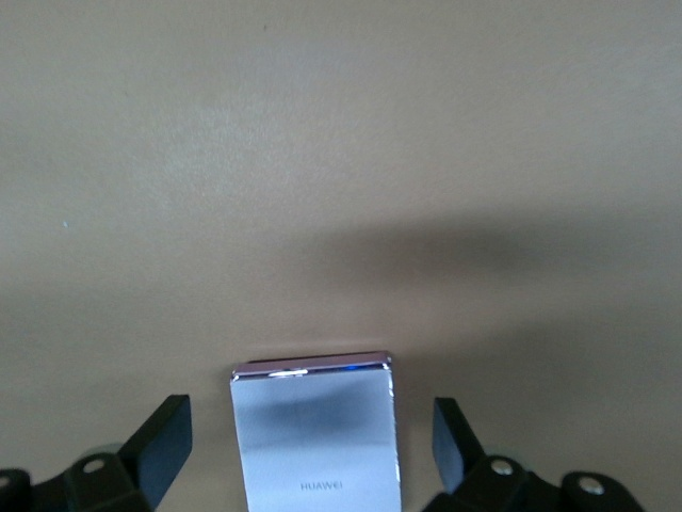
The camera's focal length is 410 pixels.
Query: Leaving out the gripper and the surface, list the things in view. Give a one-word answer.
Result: Phone
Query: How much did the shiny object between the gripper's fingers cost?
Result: The photo doesn't show its price, so I can't tell.
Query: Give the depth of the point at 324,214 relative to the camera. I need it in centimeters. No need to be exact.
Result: 19 cm
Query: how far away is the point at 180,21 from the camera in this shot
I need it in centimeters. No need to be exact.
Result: 18 cm
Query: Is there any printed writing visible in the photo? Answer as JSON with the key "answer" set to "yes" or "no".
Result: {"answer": "yes"}
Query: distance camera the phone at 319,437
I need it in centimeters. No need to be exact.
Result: 19 cm
